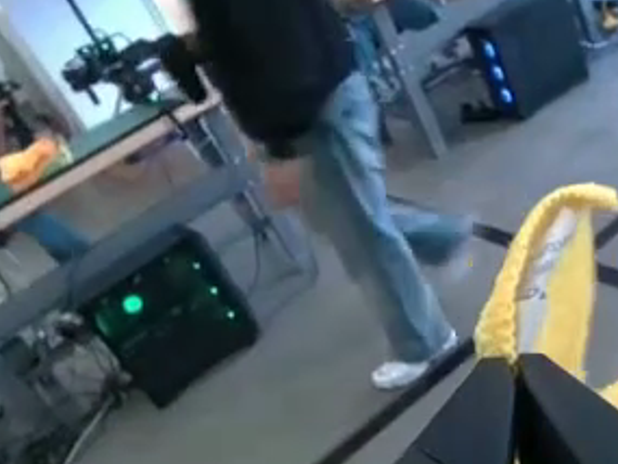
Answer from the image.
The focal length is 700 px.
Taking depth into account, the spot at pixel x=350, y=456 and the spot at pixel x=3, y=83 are 2.06 meters apart.
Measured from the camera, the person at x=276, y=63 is 1.55 meters away.
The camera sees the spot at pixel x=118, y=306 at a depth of 2.60 meters.
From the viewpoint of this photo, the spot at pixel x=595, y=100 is 3.19 meters away.
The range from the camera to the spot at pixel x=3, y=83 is 3.02 meters.
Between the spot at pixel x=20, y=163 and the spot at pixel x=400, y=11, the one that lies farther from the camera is the spot at pixel x=400, y=11.
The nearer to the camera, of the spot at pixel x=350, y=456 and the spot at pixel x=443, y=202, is the spot at pixel x=350, y=456.
